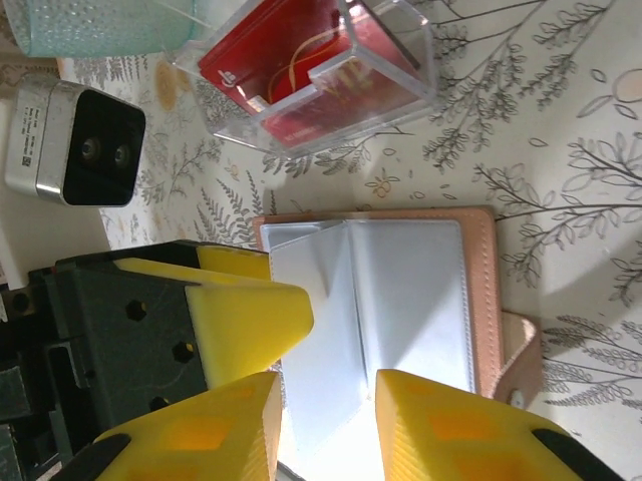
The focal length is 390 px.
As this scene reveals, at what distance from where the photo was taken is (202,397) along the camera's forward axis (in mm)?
77

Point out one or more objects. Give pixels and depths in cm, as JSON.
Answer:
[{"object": "red credit cards", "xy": [281, 60], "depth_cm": 15.3}]

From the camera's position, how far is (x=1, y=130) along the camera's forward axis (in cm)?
13.6

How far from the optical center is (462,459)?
5.7 centimetres

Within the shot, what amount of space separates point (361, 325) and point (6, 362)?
0.140 metres

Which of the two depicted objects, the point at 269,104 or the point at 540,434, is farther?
the point at 269,104

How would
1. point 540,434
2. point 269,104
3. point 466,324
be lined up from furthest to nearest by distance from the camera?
point 269,104 > point 466,324 > point 540,434

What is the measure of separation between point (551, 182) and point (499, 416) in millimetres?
90

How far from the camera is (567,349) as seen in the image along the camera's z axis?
0.444ft

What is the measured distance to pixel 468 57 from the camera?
138 mm

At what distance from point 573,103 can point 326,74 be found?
77 mm

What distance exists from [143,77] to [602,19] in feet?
1.146

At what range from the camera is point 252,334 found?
11.4cm

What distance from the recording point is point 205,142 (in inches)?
11.48

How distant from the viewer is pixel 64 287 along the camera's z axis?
115mm

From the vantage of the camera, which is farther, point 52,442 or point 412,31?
point 412,31

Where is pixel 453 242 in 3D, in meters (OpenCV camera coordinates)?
(0.050, 0.001, 0.149)

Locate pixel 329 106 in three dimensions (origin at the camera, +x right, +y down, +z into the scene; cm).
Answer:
(0.2, -5.3, 15.5)
